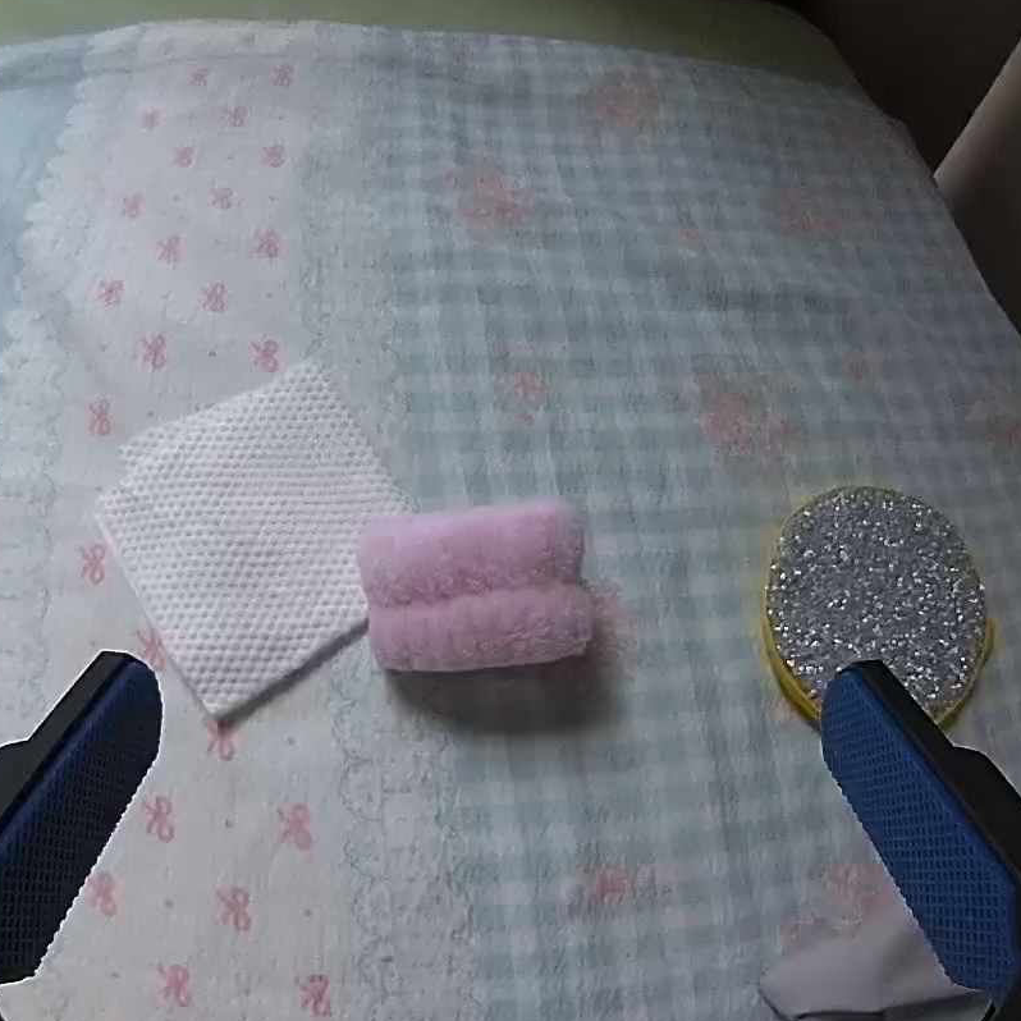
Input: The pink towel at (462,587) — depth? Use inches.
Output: 9.4 inches.
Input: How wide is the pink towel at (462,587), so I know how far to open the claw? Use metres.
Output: 0.067 metres.
